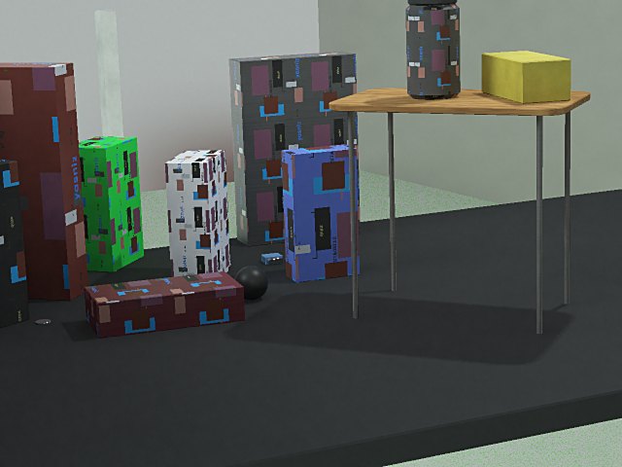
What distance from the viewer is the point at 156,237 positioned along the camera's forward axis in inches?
219.31

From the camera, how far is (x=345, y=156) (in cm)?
184.2

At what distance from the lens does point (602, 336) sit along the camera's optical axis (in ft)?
5.15

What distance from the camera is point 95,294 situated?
1.66 metres

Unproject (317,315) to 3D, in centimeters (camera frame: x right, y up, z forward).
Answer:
(0.8, -9.9, 169.2)

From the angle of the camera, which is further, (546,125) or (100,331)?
(546,125)

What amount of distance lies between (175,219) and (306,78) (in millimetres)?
348

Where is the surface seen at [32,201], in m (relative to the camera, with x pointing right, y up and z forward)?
(-0.353, 0.040, 1.782)

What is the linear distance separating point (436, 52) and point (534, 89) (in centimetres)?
12.2

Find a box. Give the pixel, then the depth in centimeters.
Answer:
(111,202), 192.7 centimeters

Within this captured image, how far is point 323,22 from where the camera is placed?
23.160ft

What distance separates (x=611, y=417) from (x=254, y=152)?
2.675 feet

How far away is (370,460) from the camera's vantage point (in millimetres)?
1285

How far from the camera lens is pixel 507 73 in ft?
5.23

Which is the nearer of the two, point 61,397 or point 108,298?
point 61,397

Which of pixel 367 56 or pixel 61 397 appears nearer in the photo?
pixel 61 397

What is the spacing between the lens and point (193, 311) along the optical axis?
1.66 metres

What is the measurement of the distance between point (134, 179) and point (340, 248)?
1.087ft
